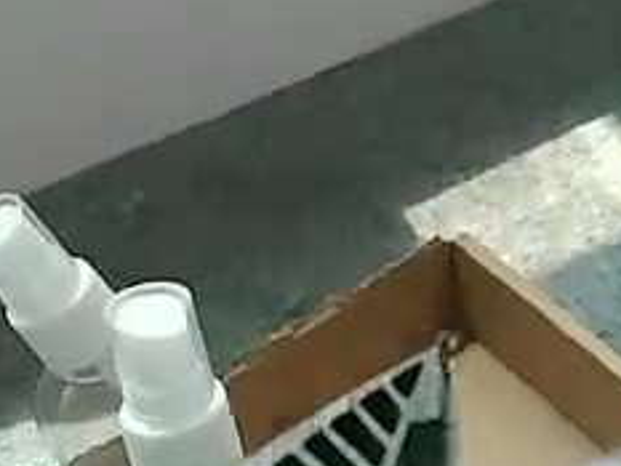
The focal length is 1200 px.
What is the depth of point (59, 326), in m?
0.28
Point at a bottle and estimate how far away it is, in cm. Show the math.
Position in the image: (174, 416)
Opposite edges: (118, 416), (230, 407)
Span in pixels = √((230 − 118)² + (416 − 407)²) = 112 px
Real span ≈ 2.3 cm
Depth = focal length × real span / span in pixels = 1200 × 2.3 / 112 = 24.6 cm
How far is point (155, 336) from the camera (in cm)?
24.2
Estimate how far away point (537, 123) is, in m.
0.50
